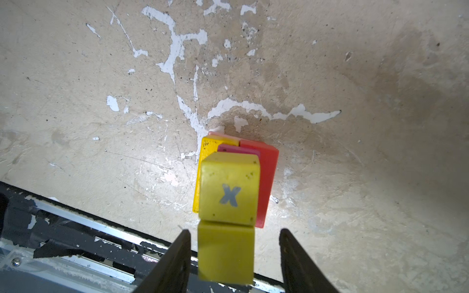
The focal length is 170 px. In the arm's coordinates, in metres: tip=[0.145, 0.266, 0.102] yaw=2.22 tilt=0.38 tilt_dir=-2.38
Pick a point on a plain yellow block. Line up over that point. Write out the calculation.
Plain yellow block: pixel (225, 254)
Spot straight below the gripper: (232, 240)
Gap right in the picture: about -0.003 m
Gap up in the picture: about -0.002 m
Picture right, in the arm's axes = (cos(yaw), sin(yaw)) = (cos(2.22), sin(2.22)) = (-0.605, 0.797)
Picture up, in the arm's axes = (-sin(yaw), cos(yaw)) = (-0.797, -0.605)
Move = gap right * picture right + gap up * picture up = -0.003 * (-0.605, 0.797) + (-0.002) * (-0.797, -0.605) = (0.003, -0.001) m
New position = tip + move = (0.145, 0.266) + (0.003, -0.001) = (0.148, 0.265) m
Length of the move = sqrt(0.003^2 + (-0.001)^2) = 0.003 m
Lined up before moving (within 0.02 m)? 0.003 < 0.02, so yes
